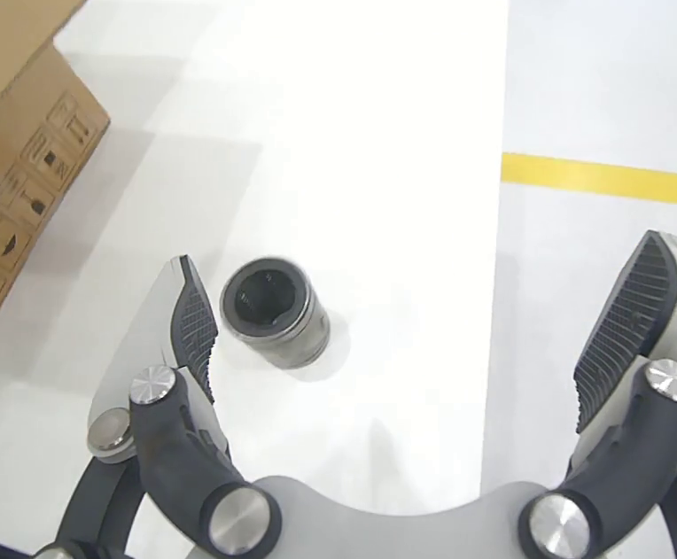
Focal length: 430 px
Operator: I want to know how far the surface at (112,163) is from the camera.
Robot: About 403 millimeters.
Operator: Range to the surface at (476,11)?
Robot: About 415 millimeters.
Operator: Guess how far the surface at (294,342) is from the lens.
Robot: About 267 millimeters.
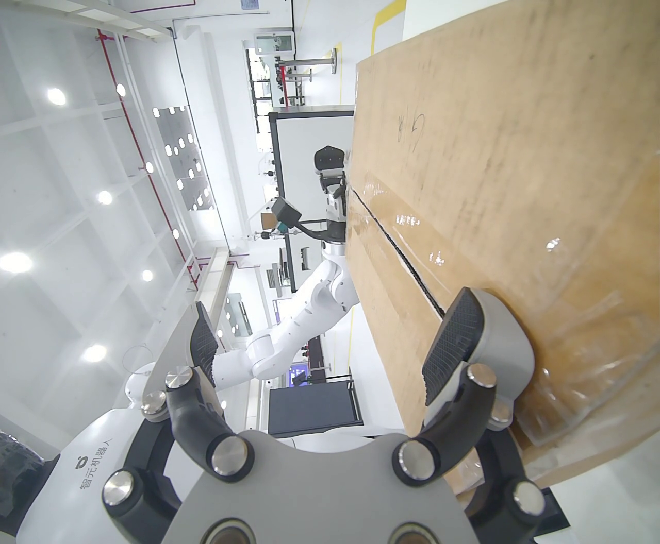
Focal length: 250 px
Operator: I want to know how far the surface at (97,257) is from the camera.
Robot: About 3855 millimeters.
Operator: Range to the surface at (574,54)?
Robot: About 72 millimeters.
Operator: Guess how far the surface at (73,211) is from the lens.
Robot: About 3483 millimeters.
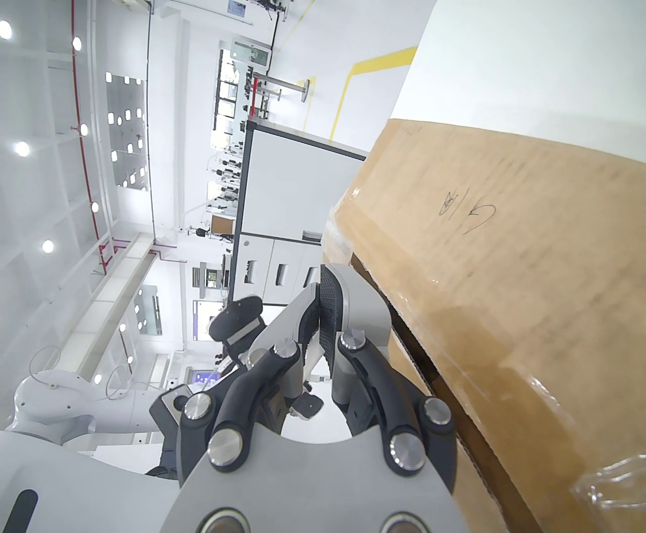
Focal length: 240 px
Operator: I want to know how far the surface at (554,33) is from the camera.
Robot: About 239 millimeters.
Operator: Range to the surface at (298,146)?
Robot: About 761 millimeters.
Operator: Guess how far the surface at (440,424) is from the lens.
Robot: About 68 millimeters.
